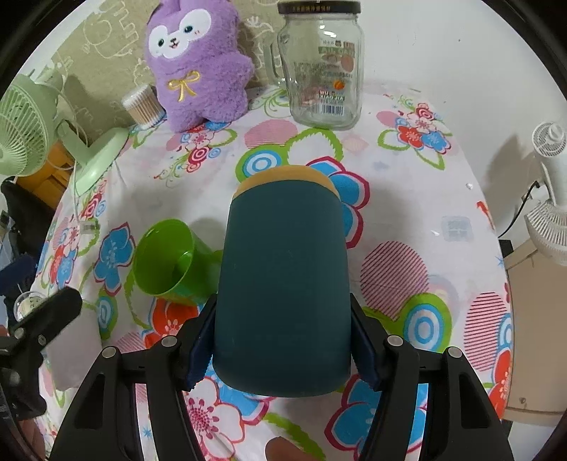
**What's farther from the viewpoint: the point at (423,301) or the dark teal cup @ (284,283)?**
point at (423,301)

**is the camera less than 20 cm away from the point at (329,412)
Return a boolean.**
True

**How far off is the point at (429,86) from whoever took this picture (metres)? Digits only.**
0.232

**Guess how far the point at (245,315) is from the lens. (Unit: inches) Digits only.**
3.2

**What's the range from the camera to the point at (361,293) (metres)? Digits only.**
0.136

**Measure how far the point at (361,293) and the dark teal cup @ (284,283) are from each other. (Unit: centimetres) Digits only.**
7.8

